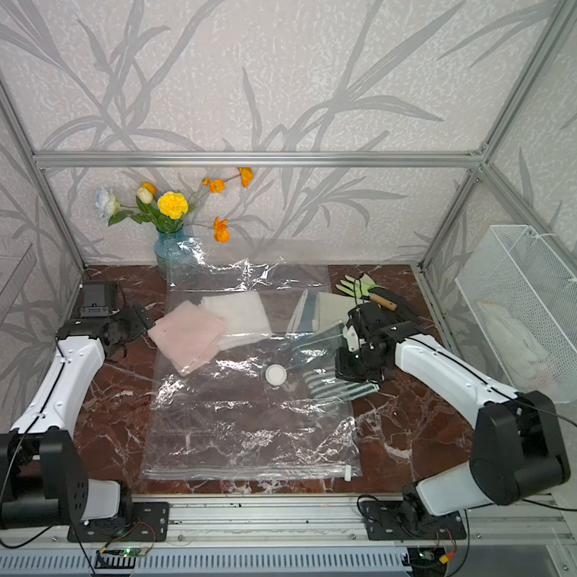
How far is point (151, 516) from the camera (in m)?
0.750
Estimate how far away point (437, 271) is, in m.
1.218
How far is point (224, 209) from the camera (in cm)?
111.7
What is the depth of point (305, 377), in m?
0.940
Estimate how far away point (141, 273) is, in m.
1.217
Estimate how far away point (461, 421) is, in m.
0.891
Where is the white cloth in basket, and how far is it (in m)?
(528, 363), 0.751 m
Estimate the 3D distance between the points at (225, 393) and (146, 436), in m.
0.218
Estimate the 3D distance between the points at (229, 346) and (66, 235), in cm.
62.5
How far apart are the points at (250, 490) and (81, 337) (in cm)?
50.4
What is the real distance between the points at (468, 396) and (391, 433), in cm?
43.9
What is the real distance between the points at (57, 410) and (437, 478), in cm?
60.2
